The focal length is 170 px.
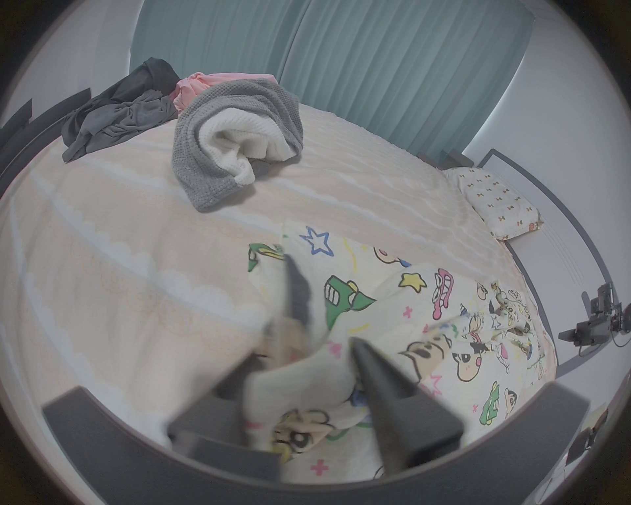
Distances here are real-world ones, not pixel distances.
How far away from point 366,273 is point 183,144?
7.35 inches

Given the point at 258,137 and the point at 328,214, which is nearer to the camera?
the point at 258,137

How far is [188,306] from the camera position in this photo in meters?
0.083

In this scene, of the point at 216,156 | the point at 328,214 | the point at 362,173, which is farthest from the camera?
the point at 362,173

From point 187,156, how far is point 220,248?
0.090 m

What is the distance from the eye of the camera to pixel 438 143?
1.176 meters

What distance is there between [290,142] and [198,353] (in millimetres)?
236

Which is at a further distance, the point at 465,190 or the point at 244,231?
the point at 465,190

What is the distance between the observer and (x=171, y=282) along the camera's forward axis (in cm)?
8.6

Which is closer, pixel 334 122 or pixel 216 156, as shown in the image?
pixel 216 156

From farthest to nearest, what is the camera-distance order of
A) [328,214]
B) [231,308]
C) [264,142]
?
[328,214] > [264,142] > [231,308]

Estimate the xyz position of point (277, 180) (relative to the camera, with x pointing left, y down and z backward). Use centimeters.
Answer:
(4.5, -8.6, -19.1)

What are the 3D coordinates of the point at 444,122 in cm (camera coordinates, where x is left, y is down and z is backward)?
(-111.7, -111.4, -100.9)

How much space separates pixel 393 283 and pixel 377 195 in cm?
20.0

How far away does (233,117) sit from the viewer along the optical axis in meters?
0.106

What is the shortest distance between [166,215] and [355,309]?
160mm

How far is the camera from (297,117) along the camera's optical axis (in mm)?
211

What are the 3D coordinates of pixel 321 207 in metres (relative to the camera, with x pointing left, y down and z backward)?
(-0.008, -0.049, -0.184)

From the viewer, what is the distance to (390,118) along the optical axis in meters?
1.058

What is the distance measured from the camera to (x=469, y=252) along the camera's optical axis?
28.1 cm

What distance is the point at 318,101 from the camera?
102.3cm

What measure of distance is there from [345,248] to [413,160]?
0.939 meters

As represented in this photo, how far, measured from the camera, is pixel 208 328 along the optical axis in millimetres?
81
